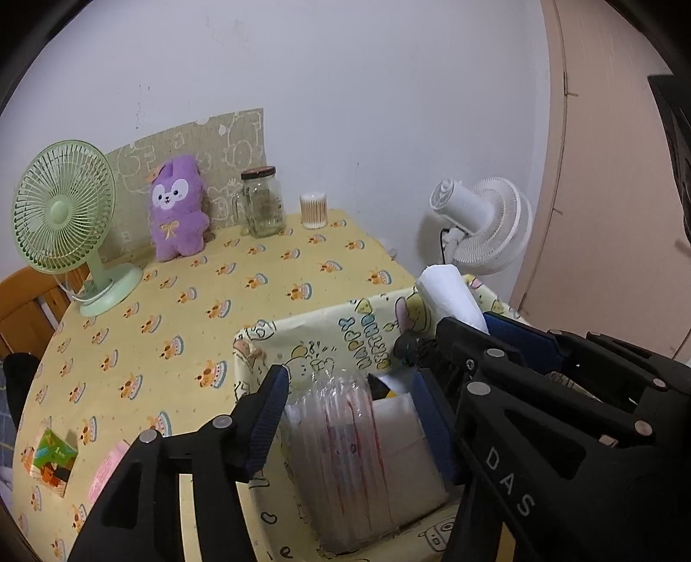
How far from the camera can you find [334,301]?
346 mm

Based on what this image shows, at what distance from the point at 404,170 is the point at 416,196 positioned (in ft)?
0.30

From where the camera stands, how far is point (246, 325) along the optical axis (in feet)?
1.03

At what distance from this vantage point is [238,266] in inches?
17.04

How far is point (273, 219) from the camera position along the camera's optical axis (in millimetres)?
512

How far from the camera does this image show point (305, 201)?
51.8 cm

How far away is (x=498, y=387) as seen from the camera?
0.07 metres

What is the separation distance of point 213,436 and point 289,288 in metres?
0.32

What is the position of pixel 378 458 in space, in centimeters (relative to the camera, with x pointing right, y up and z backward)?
(1.7, -8.4, -12.7)

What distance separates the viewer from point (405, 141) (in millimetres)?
613

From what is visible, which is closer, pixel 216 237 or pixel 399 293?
pixel 399 293

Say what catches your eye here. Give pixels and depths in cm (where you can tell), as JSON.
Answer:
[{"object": "green desk fan", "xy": [65, 216]}, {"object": "glass jar", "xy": [261, 203]}, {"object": "yellow cartoon-print box", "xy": [328, 329], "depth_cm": 17.9}, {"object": "green packet", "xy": [54, 458]}, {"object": "purple plush", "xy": [177, 212], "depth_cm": 43.0}]

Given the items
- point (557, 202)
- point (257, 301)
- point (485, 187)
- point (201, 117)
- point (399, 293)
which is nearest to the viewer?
point (399, 293)

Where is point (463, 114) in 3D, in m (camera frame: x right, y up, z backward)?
(0.349, 0.569, -0.603)

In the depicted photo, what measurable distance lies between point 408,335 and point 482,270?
557 millimetres

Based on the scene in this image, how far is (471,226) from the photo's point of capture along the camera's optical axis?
0.62m

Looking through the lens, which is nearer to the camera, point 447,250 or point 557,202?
point 447,250

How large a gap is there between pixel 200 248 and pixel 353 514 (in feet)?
1.78
